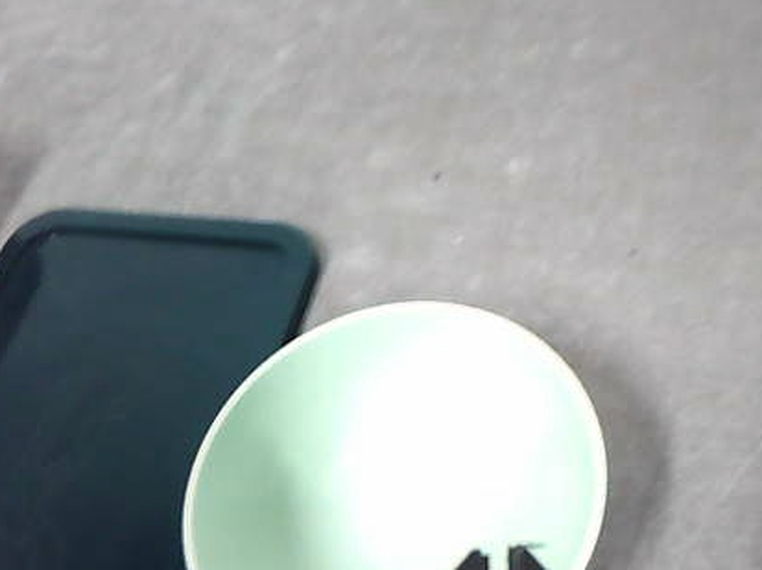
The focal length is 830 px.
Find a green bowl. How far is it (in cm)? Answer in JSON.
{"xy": [416, 434], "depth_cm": 33.6}
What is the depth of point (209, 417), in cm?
34.8
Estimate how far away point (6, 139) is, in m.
0.467
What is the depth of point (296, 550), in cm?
31.3
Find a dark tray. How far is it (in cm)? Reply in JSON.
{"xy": [47, 438], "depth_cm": 35.2}
